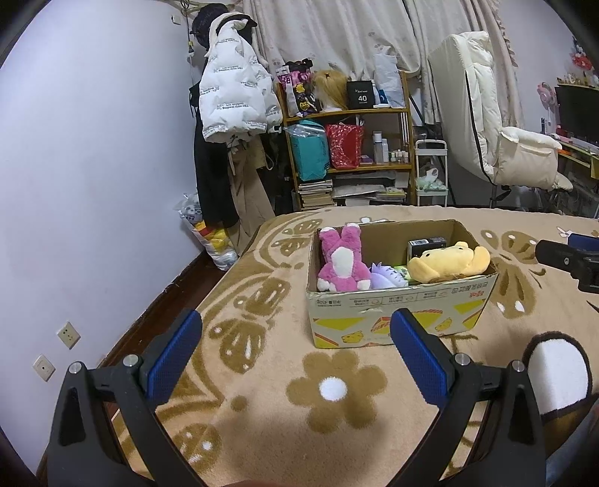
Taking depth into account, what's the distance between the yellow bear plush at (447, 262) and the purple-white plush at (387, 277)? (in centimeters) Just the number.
8.4
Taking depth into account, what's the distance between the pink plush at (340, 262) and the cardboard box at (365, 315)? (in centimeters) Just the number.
9.0
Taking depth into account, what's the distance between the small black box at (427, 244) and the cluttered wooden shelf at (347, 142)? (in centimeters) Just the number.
97.3
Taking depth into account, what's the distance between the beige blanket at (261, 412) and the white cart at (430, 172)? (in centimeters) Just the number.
133.5
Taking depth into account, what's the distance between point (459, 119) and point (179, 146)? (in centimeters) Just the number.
144.2
